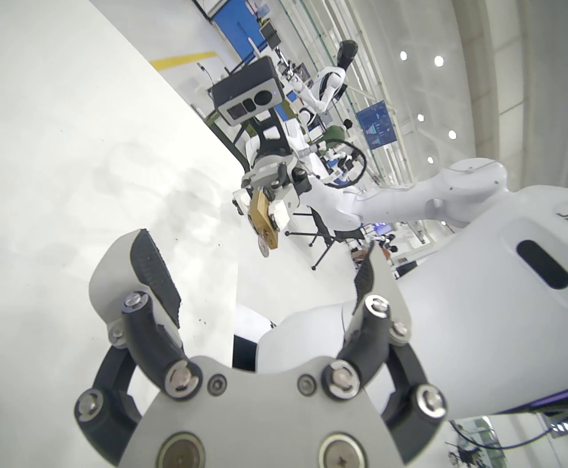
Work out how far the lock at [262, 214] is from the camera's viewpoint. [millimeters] Roughly 170 mm from the viewpoint.
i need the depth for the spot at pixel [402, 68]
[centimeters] 406.4 cm.
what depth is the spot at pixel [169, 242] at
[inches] Depth: 12.3 in.
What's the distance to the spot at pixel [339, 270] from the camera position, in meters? The spot at pixel [339, 270] sits about 4.082 m away.
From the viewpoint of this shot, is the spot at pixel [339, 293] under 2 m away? No.
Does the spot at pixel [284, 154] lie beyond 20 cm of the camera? Yes.
